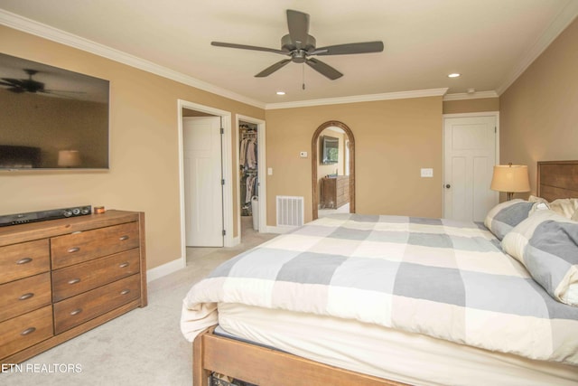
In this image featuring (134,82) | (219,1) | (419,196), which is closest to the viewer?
(219,1)

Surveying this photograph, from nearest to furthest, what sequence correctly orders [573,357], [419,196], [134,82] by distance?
[573,357], [134,82], [419,196]

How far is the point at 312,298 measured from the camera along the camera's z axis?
1.38 metres

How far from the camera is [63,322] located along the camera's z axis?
2131mm

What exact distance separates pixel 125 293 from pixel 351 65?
320cm

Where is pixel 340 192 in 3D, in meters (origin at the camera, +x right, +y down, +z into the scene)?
(0.92, -0.02, 5.35)

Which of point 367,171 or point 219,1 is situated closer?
point 219,1

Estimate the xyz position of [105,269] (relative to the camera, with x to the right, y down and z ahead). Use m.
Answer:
(-1.47, 0.62, 2.41)

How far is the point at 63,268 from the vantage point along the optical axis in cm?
212

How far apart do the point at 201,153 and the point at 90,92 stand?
211cm

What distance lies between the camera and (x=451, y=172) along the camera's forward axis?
4938 millimetres

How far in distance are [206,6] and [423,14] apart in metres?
1.62

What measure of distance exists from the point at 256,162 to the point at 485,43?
4.74 metres

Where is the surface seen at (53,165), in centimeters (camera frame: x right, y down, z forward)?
(-187, -21, 239)

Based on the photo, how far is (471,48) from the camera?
2957 millimetres

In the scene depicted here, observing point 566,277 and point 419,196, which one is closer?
point 566,277

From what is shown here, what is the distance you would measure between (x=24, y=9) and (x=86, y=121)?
32.9 inches

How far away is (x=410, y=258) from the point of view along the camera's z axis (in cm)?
168

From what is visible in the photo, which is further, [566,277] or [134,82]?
[134,82]

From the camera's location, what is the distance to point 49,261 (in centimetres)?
204

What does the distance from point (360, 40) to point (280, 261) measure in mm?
2196

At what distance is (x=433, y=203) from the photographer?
4633 millimetres

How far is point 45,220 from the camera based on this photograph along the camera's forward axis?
2254 mm
